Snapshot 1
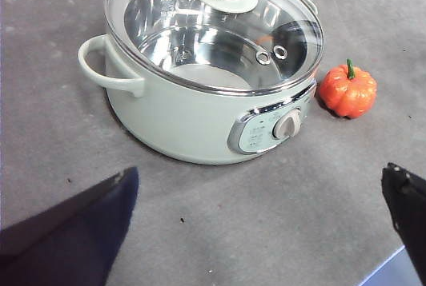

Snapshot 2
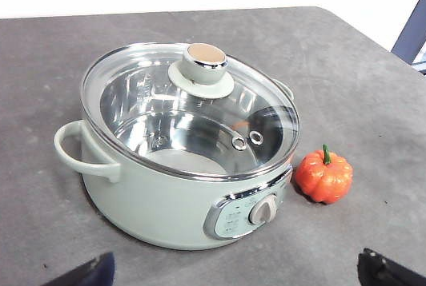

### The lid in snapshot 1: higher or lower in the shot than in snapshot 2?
Higher

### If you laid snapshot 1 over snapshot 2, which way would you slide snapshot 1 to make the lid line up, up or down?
Down

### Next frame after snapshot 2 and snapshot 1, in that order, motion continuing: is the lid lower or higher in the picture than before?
Higher

